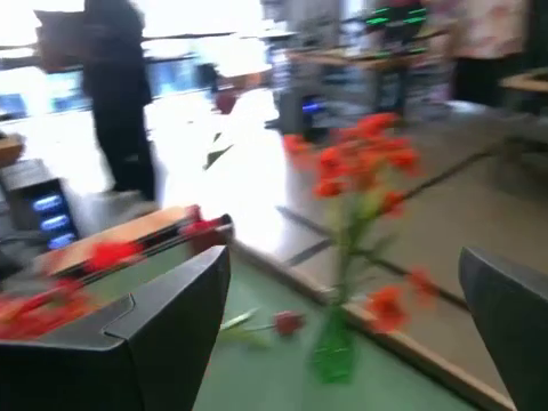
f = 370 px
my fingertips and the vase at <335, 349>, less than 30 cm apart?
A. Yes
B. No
B
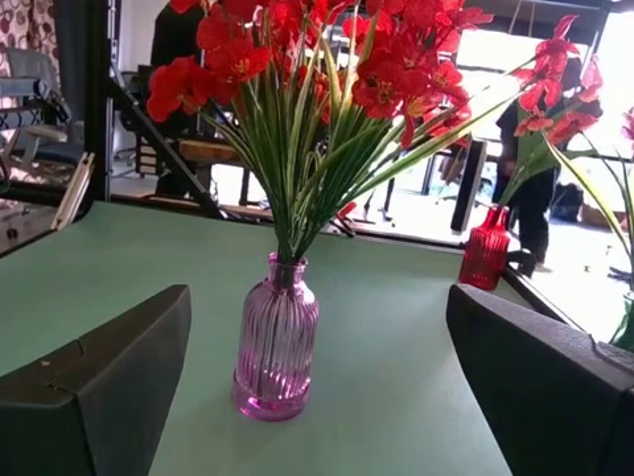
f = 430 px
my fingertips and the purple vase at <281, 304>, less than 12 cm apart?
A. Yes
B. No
B
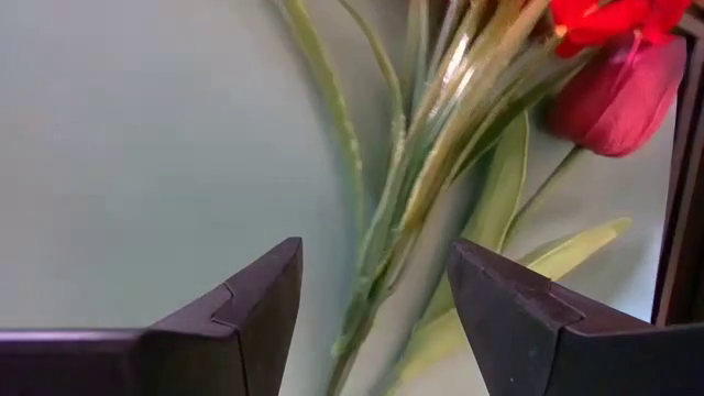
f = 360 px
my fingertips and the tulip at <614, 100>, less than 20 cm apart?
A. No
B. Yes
B
